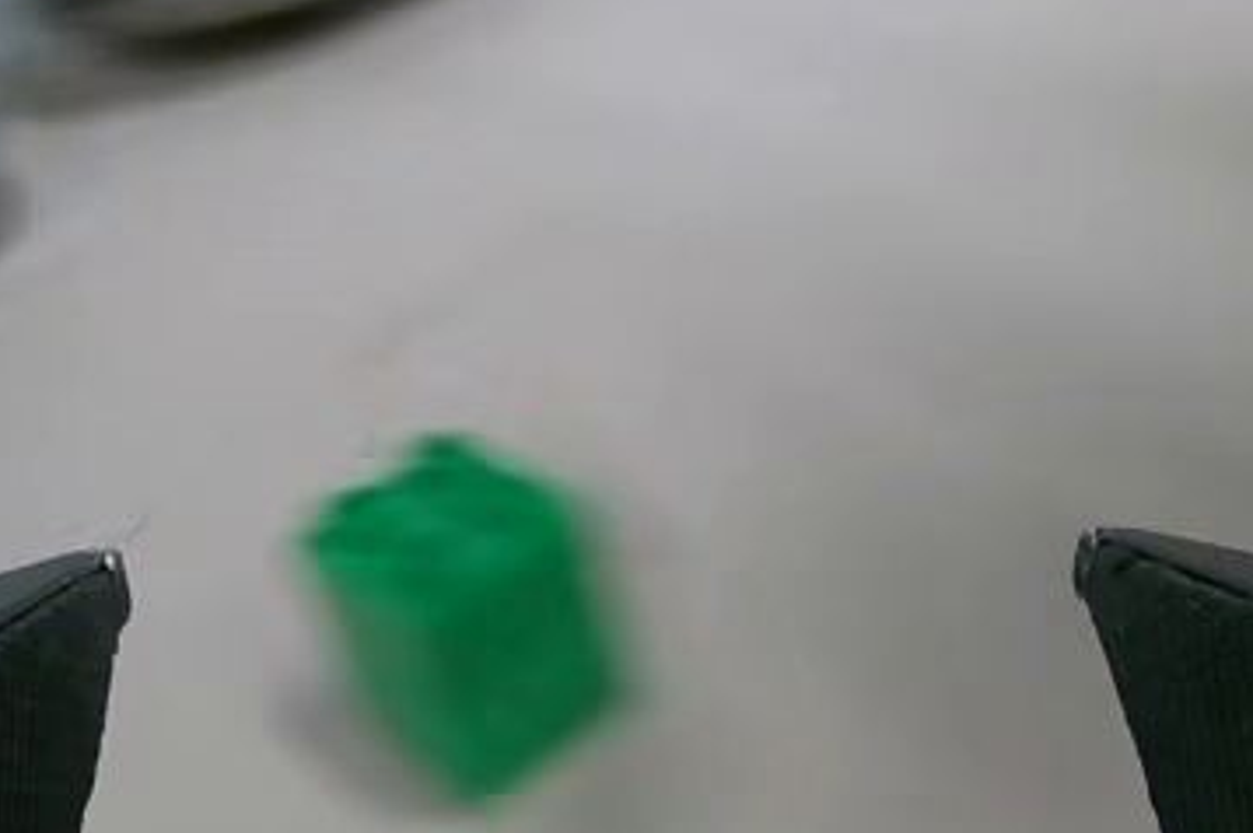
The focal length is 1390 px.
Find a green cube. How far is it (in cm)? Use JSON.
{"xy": [470, 614], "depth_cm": 17.8}
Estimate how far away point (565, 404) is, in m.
0.268
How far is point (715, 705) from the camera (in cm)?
19.8
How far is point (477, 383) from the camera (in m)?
0.282
